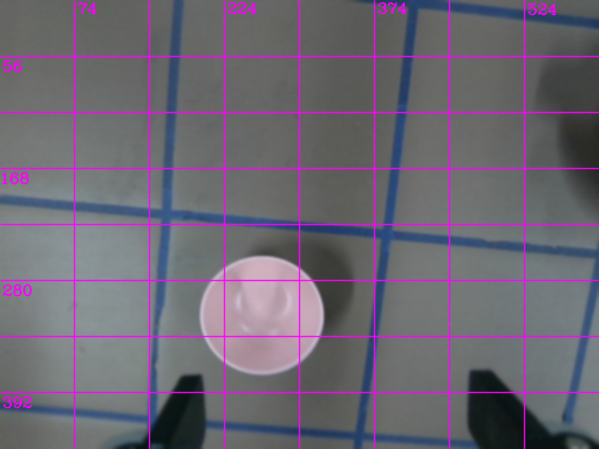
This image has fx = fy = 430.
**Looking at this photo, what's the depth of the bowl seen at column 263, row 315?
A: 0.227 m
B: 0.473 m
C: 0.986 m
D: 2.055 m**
B

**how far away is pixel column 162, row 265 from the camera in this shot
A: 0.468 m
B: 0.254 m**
A

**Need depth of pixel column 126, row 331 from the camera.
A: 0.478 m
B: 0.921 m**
A

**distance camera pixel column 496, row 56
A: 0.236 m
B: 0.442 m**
B

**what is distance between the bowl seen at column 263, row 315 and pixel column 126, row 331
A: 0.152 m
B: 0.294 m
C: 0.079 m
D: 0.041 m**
A

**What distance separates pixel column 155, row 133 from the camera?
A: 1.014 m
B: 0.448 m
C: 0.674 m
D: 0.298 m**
B

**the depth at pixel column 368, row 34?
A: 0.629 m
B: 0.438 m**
B

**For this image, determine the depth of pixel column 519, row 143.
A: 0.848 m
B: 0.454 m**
B

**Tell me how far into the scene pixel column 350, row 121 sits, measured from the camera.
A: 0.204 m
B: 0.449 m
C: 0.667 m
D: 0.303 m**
B

